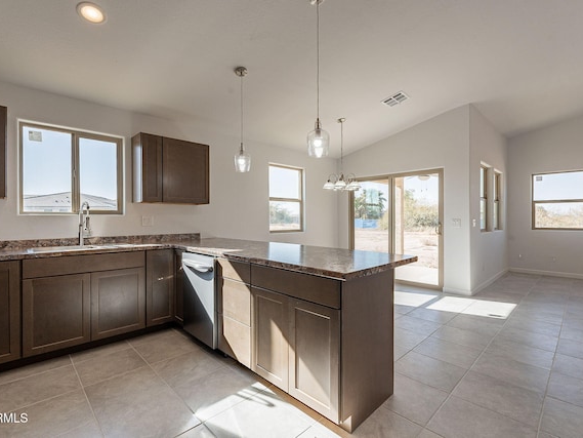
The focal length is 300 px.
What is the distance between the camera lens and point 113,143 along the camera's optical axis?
3400 mm

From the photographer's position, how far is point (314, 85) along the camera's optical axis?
339 centimetres

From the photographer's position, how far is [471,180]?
4.59m

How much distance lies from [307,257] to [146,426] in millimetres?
1389

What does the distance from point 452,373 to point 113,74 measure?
12.7ft

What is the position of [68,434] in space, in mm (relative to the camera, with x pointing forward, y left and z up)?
(1632, 1254, -1206)

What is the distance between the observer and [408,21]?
2631mm

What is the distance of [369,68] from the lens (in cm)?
323

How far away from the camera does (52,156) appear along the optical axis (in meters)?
3.00

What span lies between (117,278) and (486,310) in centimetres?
438

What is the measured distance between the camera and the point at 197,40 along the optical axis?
2428 mm

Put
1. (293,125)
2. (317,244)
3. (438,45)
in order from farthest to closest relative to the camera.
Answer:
(317,244) > (293,125) > (438,45)

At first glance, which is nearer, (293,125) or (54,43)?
(54,43)

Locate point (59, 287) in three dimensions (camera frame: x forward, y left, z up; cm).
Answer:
(248, 197, -58)

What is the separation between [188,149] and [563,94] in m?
5.61

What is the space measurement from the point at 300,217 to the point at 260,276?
3.55 meters

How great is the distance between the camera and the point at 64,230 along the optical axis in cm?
301

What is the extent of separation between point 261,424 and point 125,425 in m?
0.80

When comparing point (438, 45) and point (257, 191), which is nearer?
point (438, 45)

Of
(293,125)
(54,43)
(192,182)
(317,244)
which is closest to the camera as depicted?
(54,43)

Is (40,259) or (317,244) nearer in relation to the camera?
(40,259)

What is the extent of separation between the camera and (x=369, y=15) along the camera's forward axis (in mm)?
2498

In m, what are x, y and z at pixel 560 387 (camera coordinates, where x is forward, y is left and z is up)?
(2.20, -1.92, -1.20)
